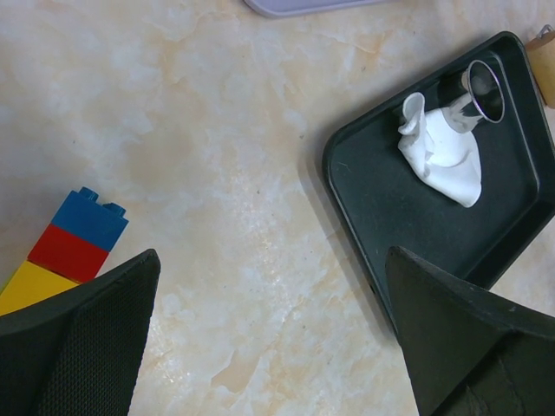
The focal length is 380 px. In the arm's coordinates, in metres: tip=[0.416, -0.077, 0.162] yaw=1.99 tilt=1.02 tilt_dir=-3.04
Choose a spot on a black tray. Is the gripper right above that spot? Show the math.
Black tray: pixel (472, 240)
Spot straight below the gripper: (186, 246)
Offset right in the image ≈ 0.338 m
Offset up in the image ≈ 0.004 m
Image right, in the arm's axes = (cos(yaw), sin(yaw)) = (cos(1.99), sin(1.99)) = (-0.407, 0.913)
Image up, in the arm's axes = (-sin(yaw), cos(yaw)) = (-0.913, -0.407)
Move = offset right × image right + offset up × image up = 0.338 × (-0.407, 0.913) + 0.004 × (-0.913, -0.407) = (-0.141, 0.307) m
New position = tip + move = (0.416, -0.077) + (-0.141, 0.307) = (0.275, 0.230) m
Length of the move = √((-0.141)² + 0.307²) = 0.338 m
Lined up (within 0.02 m)? 0.338 ≥ 0.02, so no
